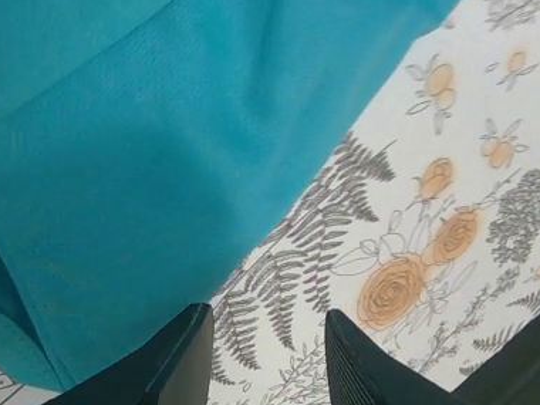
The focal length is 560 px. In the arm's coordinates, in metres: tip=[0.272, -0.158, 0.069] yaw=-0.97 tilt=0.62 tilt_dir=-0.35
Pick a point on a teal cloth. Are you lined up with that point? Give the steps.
Teal cloth: pixel (85, 100)
Where the gripper would land if lowered straight down: (212, 262)
Offset right in the picture ≈ -0.029 m
Offset up in the picture ≈ 0.054 m
Picture right, in the arm's axes = (cos(yaw), sin(yaw)) = (cos(-0.97), sin(-0.97)) = (0.565, -0.825)
Picture up, in the arm's axes = (-sin(yaw), cos(yaw)) = (0.825, 0.565)
Move = offset right * picture right + offset up * picture up = -0.029 * (0.565, -0.825) + 0.054 * (0.825, 0.565) = (0.028, 0.054) m
Goal = tip + move = (0.272, -0.158) + (0.028, 0.054) = (0.300, -0.104) m
Length of the move = sqrt(0.028^2 + 0.054^2) = 0.061 m
Lined up (within 0.02 m)? 0.061 >= 0.02, so no
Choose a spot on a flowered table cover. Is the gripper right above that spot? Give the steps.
Flowered table cover: pixel (537, 124)
Where the gripper would land if lowered straight down: (212, 262)
Offset right in the picture ≈ 0.175 m
Offset up in the picture ≈ 0.012 m
Picture right, in the arm's axes = (cos(yaw), sin(yaw)) = (cos(-0.97), sin(-0.97)) = (0.565, -0.825)
Picture up, in the arm's axes = (-sin(yaw), cos(yaw)) = (0.825, 0.565)
Move = offset right * picture right + offset up * picture up = 0.175 * (0.565, -0.825) + 0.012 * (0.825, 0.565) = (0.109, -0.138) m
Goal = tip + move = (0.272, -0.158) + (0.109, -0.138) = (0.381, -0.296) m
Length of the move = sqrt(0.109^2 + (-0.138)^2) = 0.176 m
Lined up (within 0.02 m)? 0.176 >= 0.02, so no
